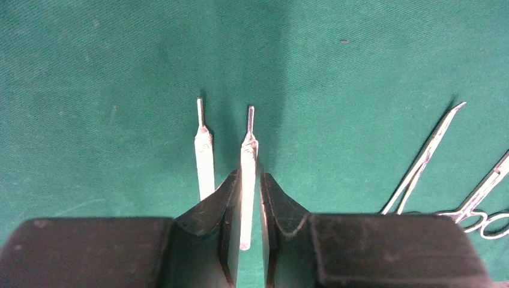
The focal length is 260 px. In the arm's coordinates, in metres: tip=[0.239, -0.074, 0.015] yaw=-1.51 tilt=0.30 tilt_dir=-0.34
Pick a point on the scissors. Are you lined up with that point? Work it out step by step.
Scissors: pixel (465, 212)
Going straight down, the gripper lands at: (250, 176)
Error right in the picture ≈ 0.167 m
Error up in the picture ≈ -0.056 m
Picture right, in the arm's axes = (cos(yaw), sin(yaw)) = (cos(-1.51), sin(-1.51)) = (0.061, -0.998)
Picture up, in the arm's axes = (-sin(yaw), cos(yaw)) = (0.998, 0.061)
Move = error right × picture right + error up × picture up = 0.167 × (0.061, -0.998) + (-0.056) × (0.998, 0.061) = (-0.046, -0.170) m
Goal = tip + move = (0.239, -0.074) + (-0.046, -0.170) = (0.193, -0.244) m
Distance to move = √((-0.046)² + (-0.170)²) = 0.176 m
Lined up (within 0.02 m)? 0.176 ≥ 0.02, so no
